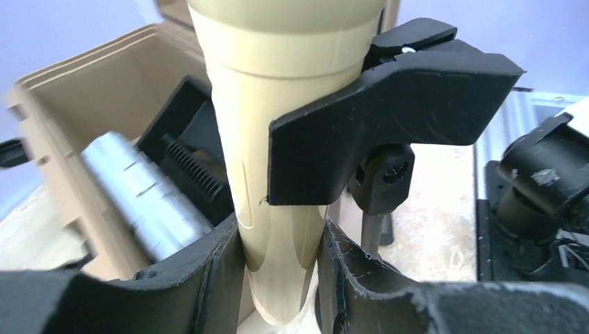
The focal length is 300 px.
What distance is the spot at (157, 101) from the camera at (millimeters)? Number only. 555
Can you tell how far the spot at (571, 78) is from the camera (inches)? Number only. 19.4
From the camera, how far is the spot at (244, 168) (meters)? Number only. 0.083
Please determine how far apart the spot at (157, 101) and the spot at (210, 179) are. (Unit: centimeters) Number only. 28.0
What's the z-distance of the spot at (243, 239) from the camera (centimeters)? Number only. 11.4
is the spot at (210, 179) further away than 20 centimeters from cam Yes
